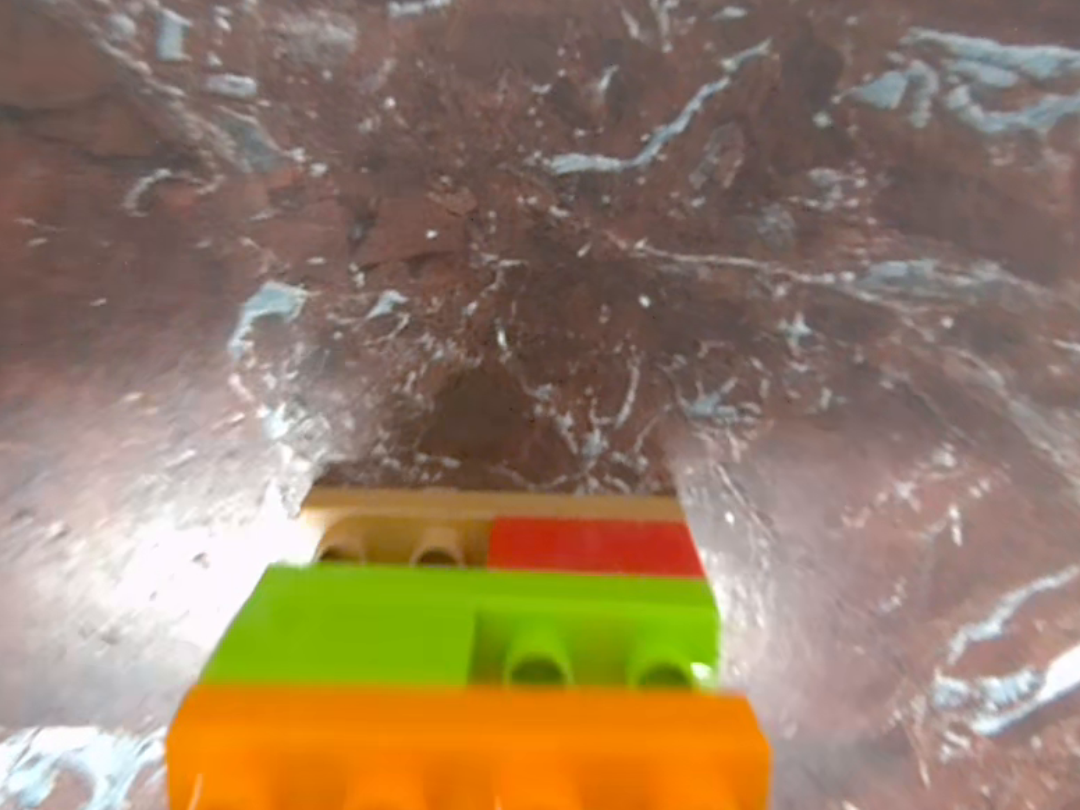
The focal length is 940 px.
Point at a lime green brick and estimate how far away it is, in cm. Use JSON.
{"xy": [333, 624], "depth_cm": 12.0}
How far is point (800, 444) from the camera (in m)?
0.157
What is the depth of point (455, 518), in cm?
15.4
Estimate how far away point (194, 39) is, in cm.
15.0
